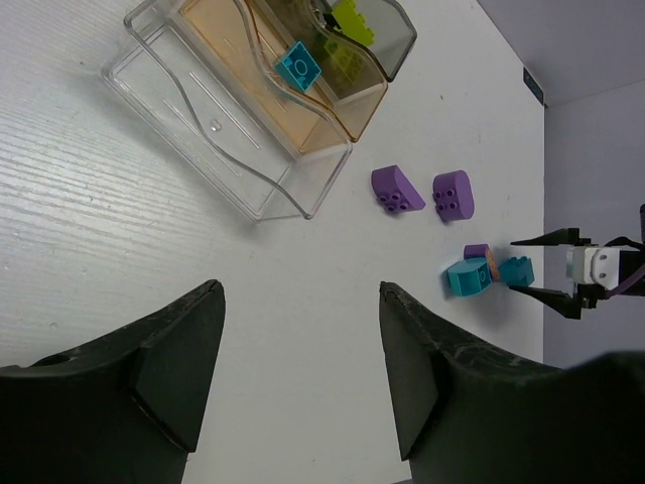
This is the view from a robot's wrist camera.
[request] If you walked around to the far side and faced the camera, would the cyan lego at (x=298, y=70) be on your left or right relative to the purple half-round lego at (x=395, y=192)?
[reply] Right.
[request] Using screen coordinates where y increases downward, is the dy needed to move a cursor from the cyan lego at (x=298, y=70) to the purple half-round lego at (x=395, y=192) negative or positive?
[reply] Positive.
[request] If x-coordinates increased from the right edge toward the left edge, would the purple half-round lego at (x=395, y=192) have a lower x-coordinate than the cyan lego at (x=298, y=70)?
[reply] Yes.
